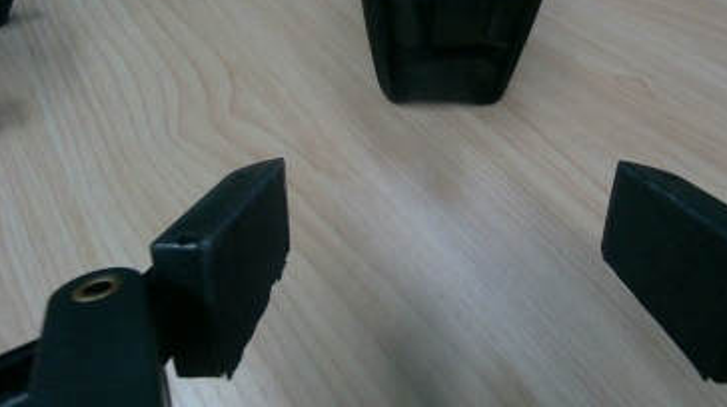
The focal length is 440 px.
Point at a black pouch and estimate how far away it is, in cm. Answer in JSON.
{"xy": [446, 12], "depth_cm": 16.0}
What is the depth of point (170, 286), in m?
0.07
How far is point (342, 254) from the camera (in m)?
0.16
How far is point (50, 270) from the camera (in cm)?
15.7
